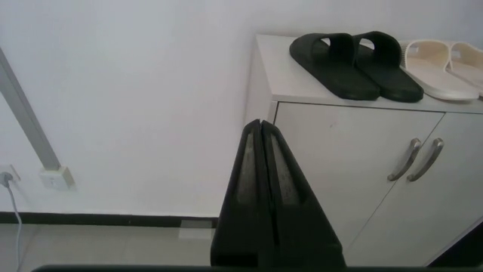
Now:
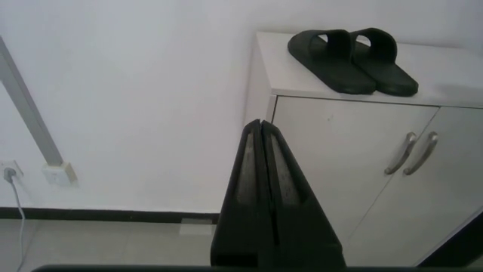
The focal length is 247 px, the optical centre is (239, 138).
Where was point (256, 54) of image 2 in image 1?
[257, 57]
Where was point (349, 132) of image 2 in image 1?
[352, 138]
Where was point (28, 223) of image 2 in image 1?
[25, 227]
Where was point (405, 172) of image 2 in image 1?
[409, 179]
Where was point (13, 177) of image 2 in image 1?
[10, 181]
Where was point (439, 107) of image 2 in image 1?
[445, 113]
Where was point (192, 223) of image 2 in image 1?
[191, 227]
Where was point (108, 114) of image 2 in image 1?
[106, 118]
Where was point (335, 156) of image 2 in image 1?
[337, 163]
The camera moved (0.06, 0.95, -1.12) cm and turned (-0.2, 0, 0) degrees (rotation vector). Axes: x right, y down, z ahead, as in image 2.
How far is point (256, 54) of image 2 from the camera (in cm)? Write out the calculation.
Match in image 1: (257, 57)
Lens distortion: small
Without the rotation = (257, 57) rotated by (0.2, 0, 0) degrees = (257, 56)
Shift in y = 56 - 54 = 2 px, too small to triangulate
Depth ≈ 53.5 cm
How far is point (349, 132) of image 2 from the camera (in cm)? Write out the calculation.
Match in image 1: (352, 138)
Lens distortion: small
Without the rotation = (352, 138) rotated by (0.2, 0, 0) degrees = (352, 137)
Shift in y = 137 - 132 = 5 px, too small to triangulate
Depth ≈ 41.6 cm
